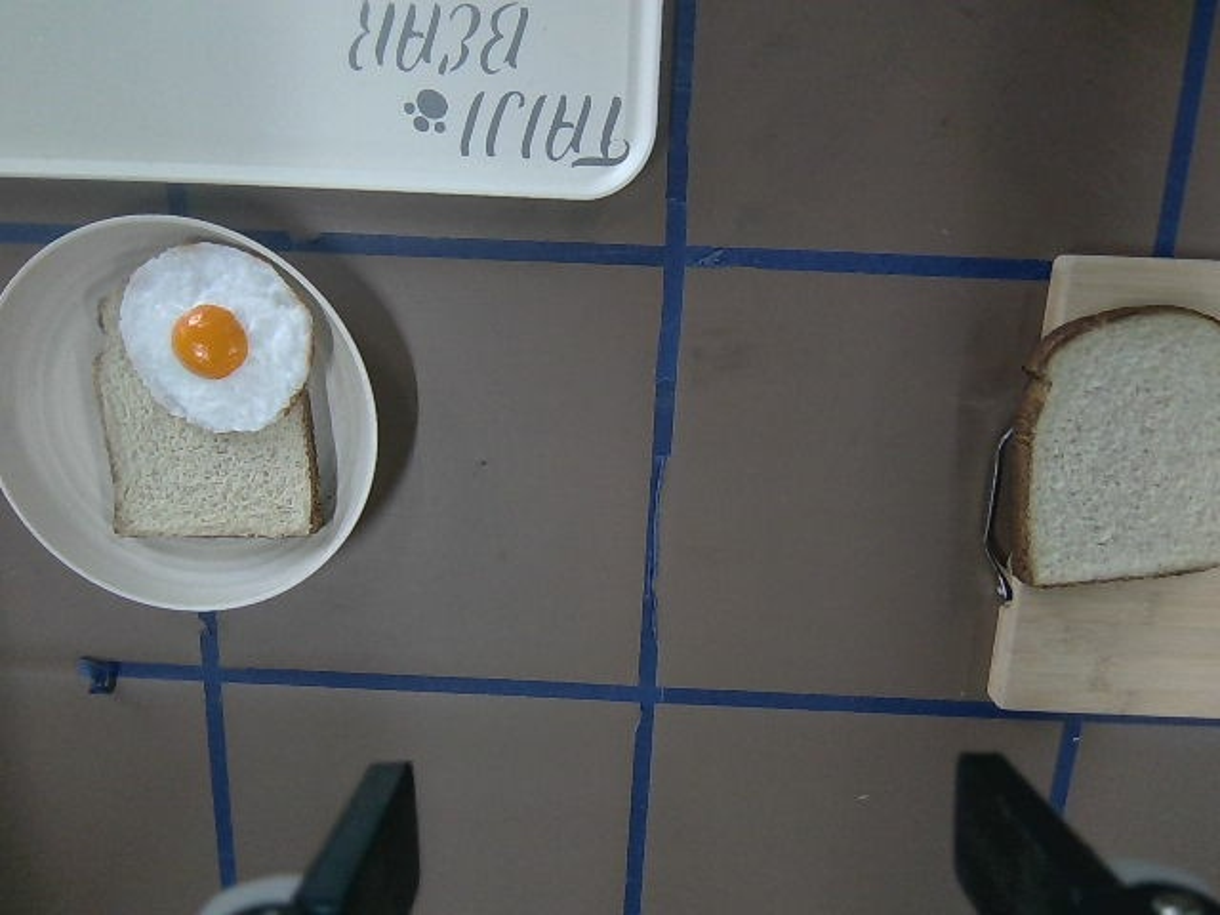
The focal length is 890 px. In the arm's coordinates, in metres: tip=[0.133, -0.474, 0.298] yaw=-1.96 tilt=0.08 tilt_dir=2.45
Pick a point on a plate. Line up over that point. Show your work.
Plate: at (58, 487)
Going straight down, the gripper lands at: (652, 458)
Gap right in the image ≈ -0.307 m
Gap up in the image ≈ -0.007 m
Image right, in the arm's axes = (cos(yaw), sin(yaw)) = (cos(-1.96), sin(-1.96)) = (-0.379, -0.925)
Image up, in the arm's axes = (-sin(yaw), cos(yaw)) = (0.925, -0.379)
Move = gap right × image right + gap up × image up = -0.307 × (-0.379, -0.925) + (-0.007) × (0.925, -0.379) = (0.110, 0.287) m
Target = tip + move = (0.133, -0.474) + (0.110, 0.287) = (0.243, -0.187) m
Distance to move = √(0.110² + 0.287²) = 0.307 m
Lined up before moving (within 0.02 m)? 0.307 ≥ 0.02, so no
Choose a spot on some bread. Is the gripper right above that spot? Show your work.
Bread: at (1116, 429)
Going straight down, the gripper lands at: (652, 458)
Gap right in the image ≈ 0.222 m
Gap up in the image ≈ 0.014 m
Image right, in the arm's axes = (cos(yaw), sin(yaw)) = (cos(-1.96), sin(-1.96)) = (-0.379, -0.925)
Image up, in the arm's axes = (-sin(yaw), cos(yaw)) = (0.925, -0.379)
Move = gap right × image right + gap up × image up = 0.222 × (-0.379, -0.925) + 0.014 × (0.925, -0.379) = (-0.071, -0.211) m
Target = tip + move = (0.133, -0.474) + (-0.071, -0.211) = (0.062, -0.685) m
Distance to move = √((-0.071)² + (-0.211)²) = 0.223 m
Lined up (within 0.02 m)? 0.223 ≥ 0.02, so no
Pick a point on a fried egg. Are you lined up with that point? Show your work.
Fried egg: at (218, 334)
Going straight down, the gripper lands at: (652, 458)
Gap right in the image ≈ -0.204 m
Gap up in the image ≈ 0.070 m
Image right, in the arm's axes = (cos(yaw), sin(yaw)) = (cos(-1.96), sin(-1.96)) = (-0.379, -0.925)
Image up, in the arm's axes = (-sin(yaw), cos(yaw)) = (0.925, -0.379)
Move = gap right × image right + gap up × image up = -0.204 × (-0.379, -0.925) + 0.070 × (0.925, -0.379) = (0.142, 0.162) m
Target = tip + move = (0.133, -0.474) + (0.142, 0.162) = (0.275, -0.312) m
Distance to move = √(0.142² + 0.162²) = 0.215 m
Lined up (within 0.02 m)? 0.215 ≥ 0.02, so no
